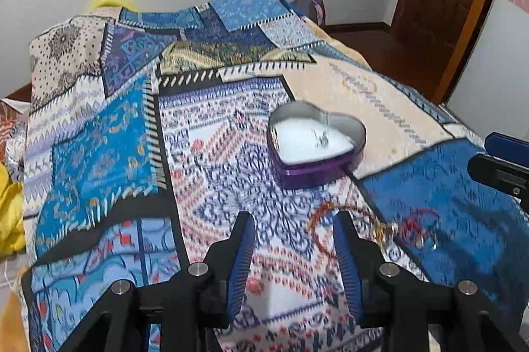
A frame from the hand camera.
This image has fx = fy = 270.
Operator: How far back from the lens is the bed cover? Give it in metres. Roughly is fine. Format: JSON
Robot: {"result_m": 0.25}
Operator: Can you tell whether the heart-shaped box is broader than 0.07 meters? Format: JSON
Robot: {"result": true}
